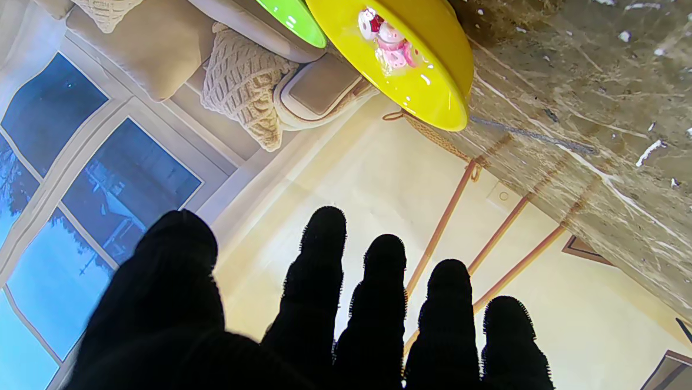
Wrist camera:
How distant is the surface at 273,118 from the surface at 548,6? approximately 0.499 metres
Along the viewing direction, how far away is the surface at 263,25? approximately 0.624 metres
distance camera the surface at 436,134 approximately 0.520 metres
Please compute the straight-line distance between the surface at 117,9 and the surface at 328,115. approximately 0.509 metres
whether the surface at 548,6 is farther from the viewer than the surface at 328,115 no
